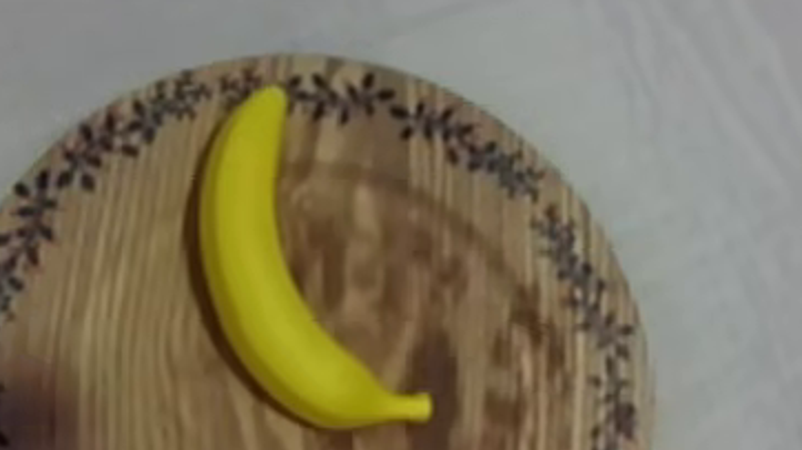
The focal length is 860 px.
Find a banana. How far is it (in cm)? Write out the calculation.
Location: (269, 282)
Endpoints: (215, 136), (354, 425)
Size in pixels = sqrt((354 - 215)**2 + (425 - 136)**2) = 321 px
Actual size ~ 14.6 cm
Depth = focal length * actual size / size in pixels = 860 * 14.6 / 321 = 39.1 cm
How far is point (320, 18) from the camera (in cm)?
43.2
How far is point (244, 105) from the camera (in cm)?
39.4
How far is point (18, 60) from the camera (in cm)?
40.1
